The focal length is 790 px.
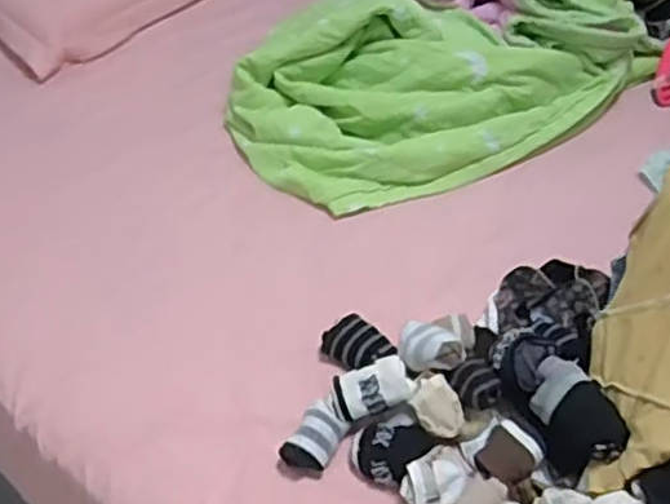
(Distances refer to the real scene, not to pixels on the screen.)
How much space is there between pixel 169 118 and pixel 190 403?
581mm

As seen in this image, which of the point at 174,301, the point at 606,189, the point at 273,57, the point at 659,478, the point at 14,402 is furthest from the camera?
the point at 606,189

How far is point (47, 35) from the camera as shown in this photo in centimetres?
140.0

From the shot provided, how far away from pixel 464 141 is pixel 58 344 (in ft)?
2.156

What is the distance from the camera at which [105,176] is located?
51.04 inches

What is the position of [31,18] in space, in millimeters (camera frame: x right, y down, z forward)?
(-532, -410, 1422)

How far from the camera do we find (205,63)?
143.4 cm

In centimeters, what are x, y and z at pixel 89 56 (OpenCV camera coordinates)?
(-43.3, -34.7, 142.8)

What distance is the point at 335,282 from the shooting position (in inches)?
42.98

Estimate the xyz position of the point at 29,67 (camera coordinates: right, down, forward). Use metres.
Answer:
(-0.532, -0.321, 1.412)

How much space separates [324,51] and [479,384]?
0.639m

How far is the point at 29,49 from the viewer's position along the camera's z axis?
4.638 ft

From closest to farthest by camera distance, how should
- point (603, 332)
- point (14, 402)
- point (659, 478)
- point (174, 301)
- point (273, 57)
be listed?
point (659, 478), point (603, 332), point (14, 402), point (174, 301), point (273, 57)

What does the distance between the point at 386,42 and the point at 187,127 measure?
1.200 ft

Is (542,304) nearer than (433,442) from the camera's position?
No

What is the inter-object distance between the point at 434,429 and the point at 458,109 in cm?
55.4

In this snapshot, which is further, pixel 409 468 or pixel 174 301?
pixel 174 301

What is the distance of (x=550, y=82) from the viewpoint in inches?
50.98

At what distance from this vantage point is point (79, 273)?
115.4 cm

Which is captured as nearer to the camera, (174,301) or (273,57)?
(174,301)

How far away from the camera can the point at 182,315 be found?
1.081 metres

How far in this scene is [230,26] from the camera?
146.7 cm

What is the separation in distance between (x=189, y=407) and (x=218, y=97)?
24.35 inches
